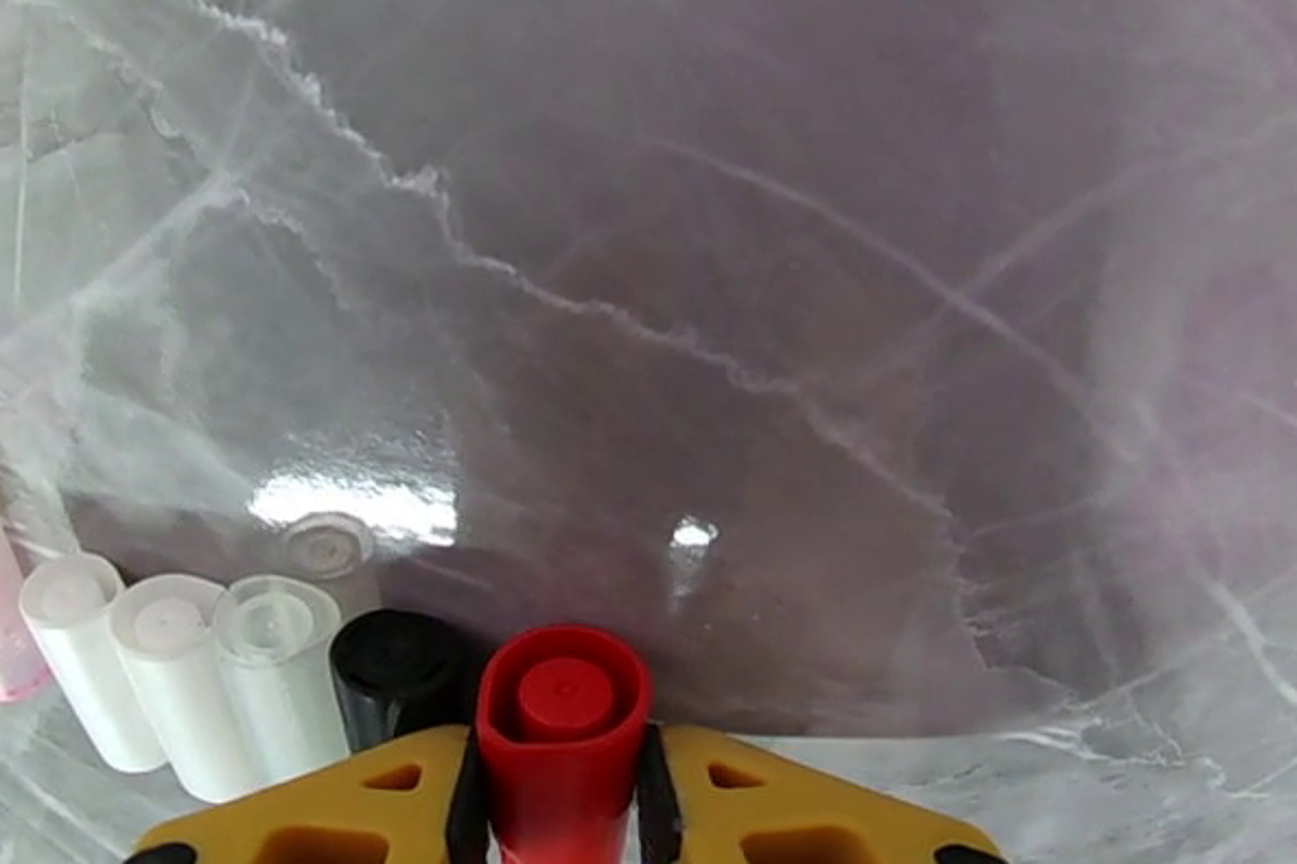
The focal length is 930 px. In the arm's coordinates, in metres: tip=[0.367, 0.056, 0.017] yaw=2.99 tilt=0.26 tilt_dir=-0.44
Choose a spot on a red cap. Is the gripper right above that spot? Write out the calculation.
Red cap: at (561, 701)
Where the gripper would land: (579, 760)
Error right in the picture ≈ -0.001 m
Error up in the picture ≈ 0.012 m
Picture right, in the arm's axes = (cos(yaw), sin(yaw)) = (cos(2.99), sin(2.99)) = (-0.989, 0.151)
Picture up, in the arm's axes = (-sin(yaw), cos(yaw)) = (-0.151, -0.989)
Move = error right × picture right + error up × picture up = -0.001 × (-0.989, 0.151) + 0.012 × (-0.151, -0.989) = (-0.001, -0.012) m
Target = tip + move = (0.367, 0.056) + (-0.001, -0.012) = (0.366, 0.044) m
Length of the move = √((-0.001)² + (-0.012)²) = 0.012 m
Lined up (within 0.02 m)? 0.012 < 0.02, so yes
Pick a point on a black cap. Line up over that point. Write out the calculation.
Black cap: at (394, 674)
Where the gripper would land: (579, 760)
Error right in the picture ≈ -0.020 m
Error up in the picture ≈ 0.009 m
Picture right, in the arm's axes = (cos(yaw), sin(yaw)) = (cos(2.99), sin(2.99)) = (-0.989, 0.151)
Picture up, in the arm's axes = (-sin(yaw), cos(yaw)) = (-0.151, -0.989)
Move = error right × picture right + error up × picture up = -0.020 × (-0.989, 0.151) + 0.009 × (-0.151, -0.989) = (0.018, -0.012) m
Target = tip + move = (0.367, 0.056) + (0.018, -0.012) = (0.385, 0.044) m
Length of the move = √(0.018² + (-0.012)²) = 0.022 m
Lined up to begin with (within 0.02 m)? 0.022 ≥ 0.02, so no
